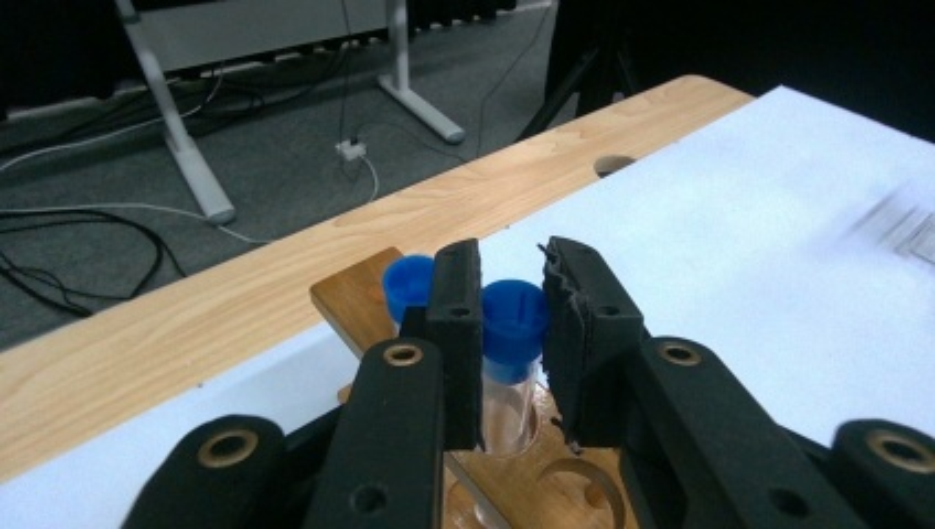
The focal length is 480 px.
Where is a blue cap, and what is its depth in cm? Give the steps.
Location: (514, 298)
Edge pixels: (516, 281), (516, 382)
Span in the image = 382 - 281 = 101 px
Actual span ≈ 2.1 cm
Distance from the camera = focal length · actual span / span in the image = 480 · 2.1 / 101 = 10.0 cm
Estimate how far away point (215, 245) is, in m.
1.182
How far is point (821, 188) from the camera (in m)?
0.377
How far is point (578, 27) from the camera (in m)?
1.358
